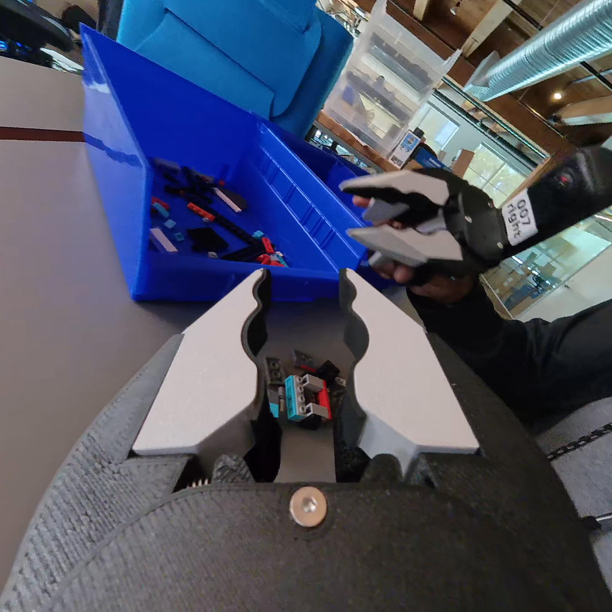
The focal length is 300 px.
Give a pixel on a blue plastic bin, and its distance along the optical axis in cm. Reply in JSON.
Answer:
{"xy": [190, 132], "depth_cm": 39.6}

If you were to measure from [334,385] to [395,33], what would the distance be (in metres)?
1.728

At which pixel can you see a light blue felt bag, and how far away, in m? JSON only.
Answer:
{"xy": [228, 31], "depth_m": 0.438}

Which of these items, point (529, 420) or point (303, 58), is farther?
point (303, 58)

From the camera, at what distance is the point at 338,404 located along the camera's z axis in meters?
0.246

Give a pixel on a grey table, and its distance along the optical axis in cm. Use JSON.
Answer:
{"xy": [19, 217], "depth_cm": 21.7}

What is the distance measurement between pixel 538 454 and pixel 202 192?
417 mm

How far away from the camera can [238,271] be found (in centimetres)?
22.3

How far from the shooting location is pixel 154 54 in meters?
0.458

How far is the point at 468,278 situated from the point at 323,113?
1463 mm

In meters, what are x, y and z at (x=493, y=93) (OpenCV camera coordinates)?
(2.959, -3.365, 4.716)

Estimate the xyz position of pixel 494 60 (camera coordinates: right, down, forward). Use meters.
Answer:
(2.837, -3.716, 4.501)

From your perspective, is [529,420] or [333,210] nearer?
[333,210]

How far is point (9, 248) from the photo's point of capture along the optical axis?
0.196 meters

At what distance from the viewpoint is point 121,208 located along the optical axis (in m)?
0.212

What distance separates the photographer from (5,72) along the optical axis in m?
0.349

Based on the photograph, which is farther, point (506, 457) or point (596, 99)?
point (596, 99)

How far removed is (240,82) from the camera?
472mm

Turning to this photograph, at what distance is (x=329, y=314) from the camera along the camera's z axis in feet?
1.166

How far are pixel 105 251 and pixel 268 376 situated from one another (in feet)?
0.532
